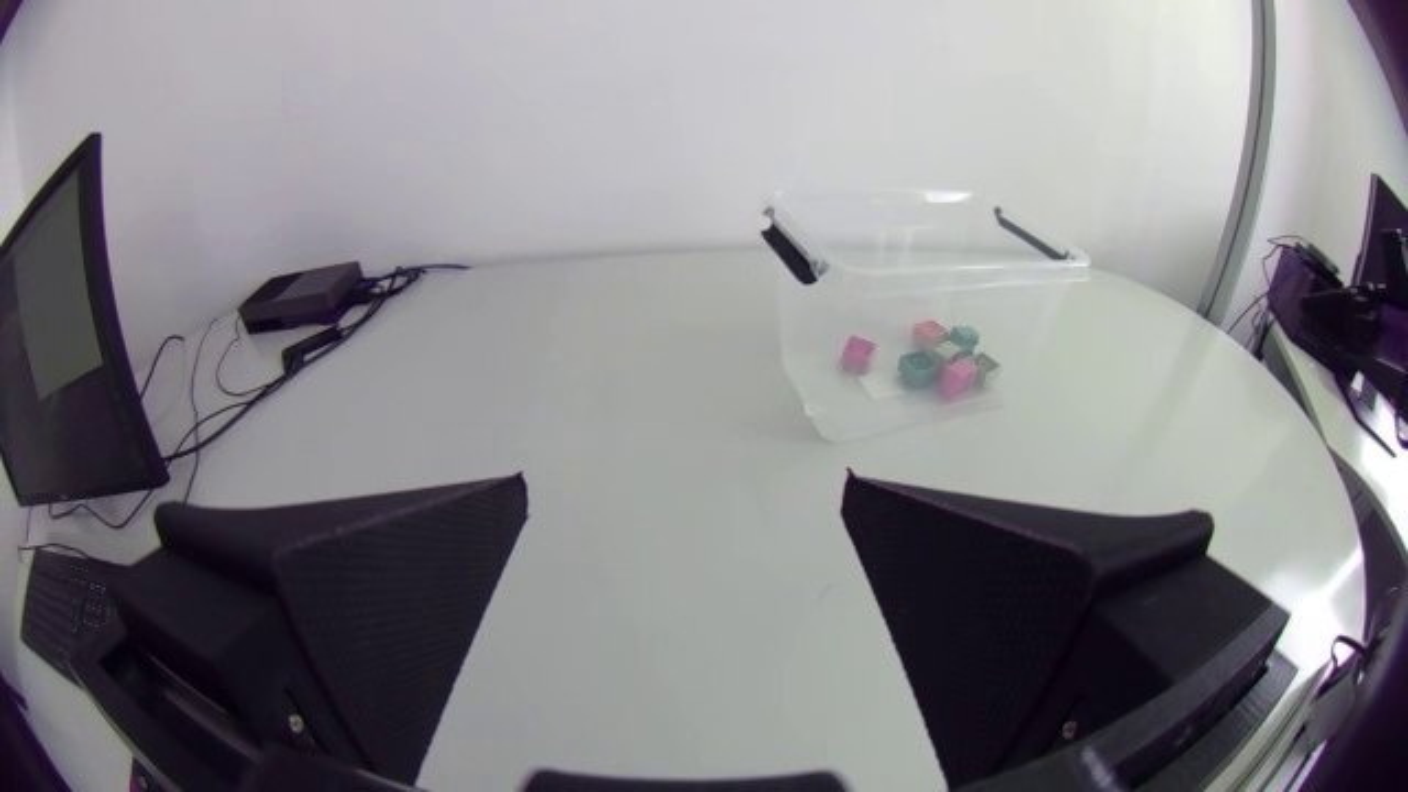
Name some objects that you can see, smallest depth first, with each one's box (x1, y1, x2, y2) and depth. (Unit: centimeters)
- clear plastic bin: [763, 191, 1089, 440], 31.2 cm
- pink cube: [913, 321, 948, 350], 36.3 cm
- pink cube: [840, 337, 876, 376], 37.6 cm
- green cube: [898, 352, 939, 389], 40.0 cm
- pink cube: [939, 359, 979, 400], 41.6 cm
- black box device: [240, 262, 363, 334], 62.3 cm

